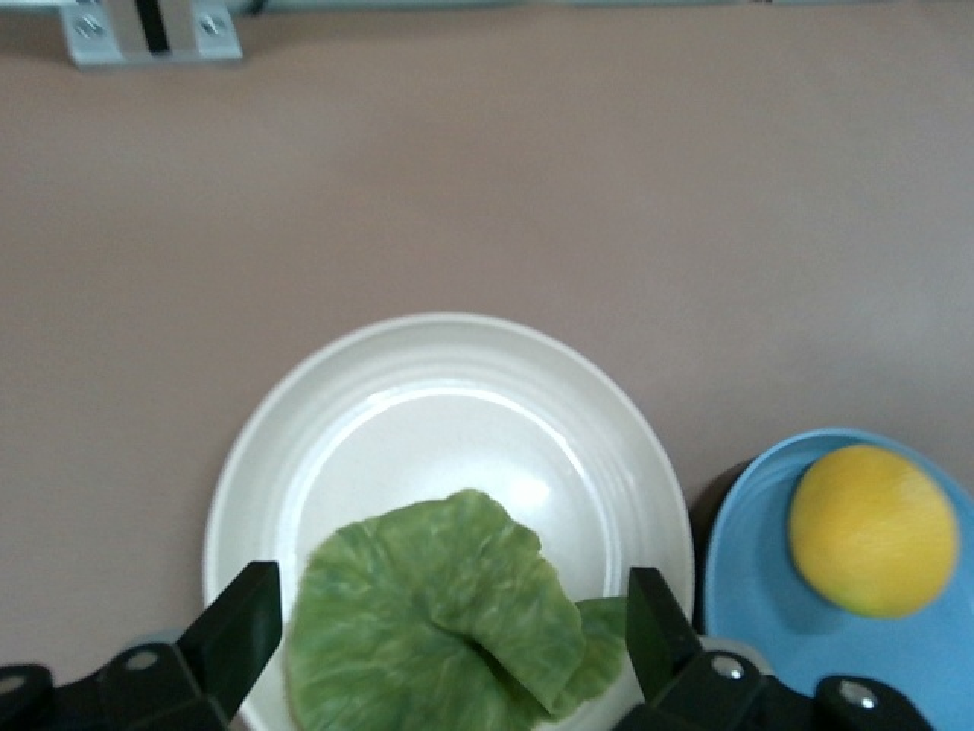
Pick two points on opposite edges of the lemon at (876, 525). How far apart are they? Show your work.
True span ≈ 7.7 cm
Opposite edges: (841, 607), (905, 459)
Span in pixels = √((905 − 841)² + (607 − 459)²) = 161 px
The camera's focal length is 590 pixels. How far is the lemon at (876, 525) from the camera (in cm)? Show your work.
Distance from the camera = focal length × true span ÷ span in pixels = 590 × 7.7 ÷ 161 = 28.2 cm
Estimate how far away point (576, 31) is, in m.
0.413
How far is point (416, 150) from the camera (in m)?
0.332
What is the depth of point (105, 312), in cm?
25.0
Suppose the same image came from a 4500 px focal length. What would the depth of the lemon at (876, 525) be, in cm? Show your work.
Distance from the camera = focal length × true span ÷ span in pixels = 4500 × 7.7 ÷ 161 = 215.2 cm
